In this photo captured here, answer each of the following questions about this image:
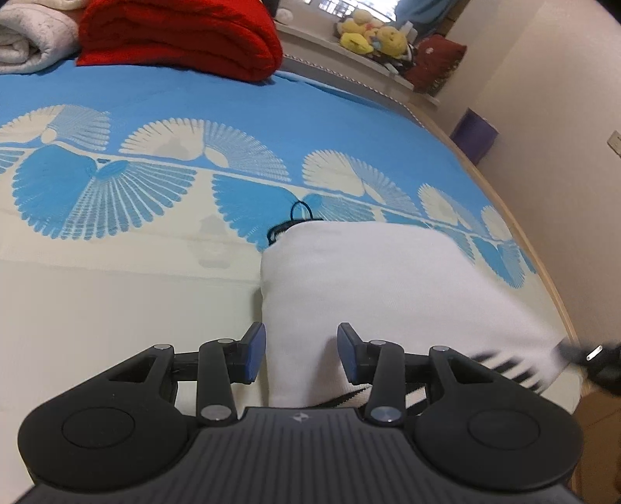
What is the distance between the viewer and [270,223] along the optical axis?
380 millimetres

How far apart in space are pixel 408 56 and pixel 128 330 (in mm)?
1657

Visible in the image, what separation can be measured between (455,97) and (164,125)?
148.1 cm

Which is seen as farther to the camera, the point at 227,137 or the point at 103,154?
the point at 227,137

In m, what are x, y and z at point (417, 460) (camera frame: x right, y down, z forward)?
(0.022, 0.039, 0.044)

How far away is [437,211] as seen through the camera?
2.085 feet

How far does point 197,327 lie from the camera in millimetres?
254

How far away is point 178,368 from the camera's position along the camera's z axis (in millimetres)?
87

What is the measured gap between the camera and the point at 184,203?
13.41 inches

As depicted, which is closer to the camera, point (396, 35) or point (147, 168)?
point (147, 168)

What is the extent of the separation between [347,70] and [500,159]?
89.5 cm

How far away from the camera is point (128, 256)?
264 mm

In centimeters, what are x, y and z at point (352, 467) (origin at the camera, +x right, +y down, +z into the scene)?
(0.9, 3.9, 4.4)

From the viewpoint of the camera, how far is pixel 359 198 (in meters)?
0.51

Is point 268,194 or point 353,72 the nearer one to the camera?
point 268,194

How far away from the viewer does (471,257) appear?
1.894 feet

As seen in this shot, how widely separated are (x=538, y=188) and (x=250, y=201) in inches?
52.51
